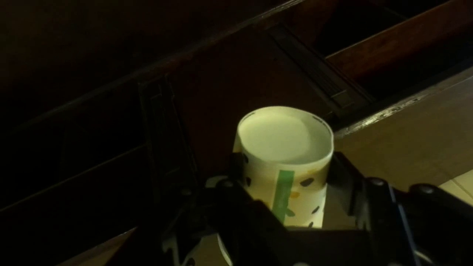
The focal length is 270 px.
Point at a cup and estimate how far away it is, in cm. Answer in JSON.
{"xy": [285, 136], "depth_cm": 16.1}
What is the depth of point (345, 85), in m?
0.30
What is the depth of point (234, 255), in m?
0.10
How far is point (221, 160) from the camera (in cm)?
28.2
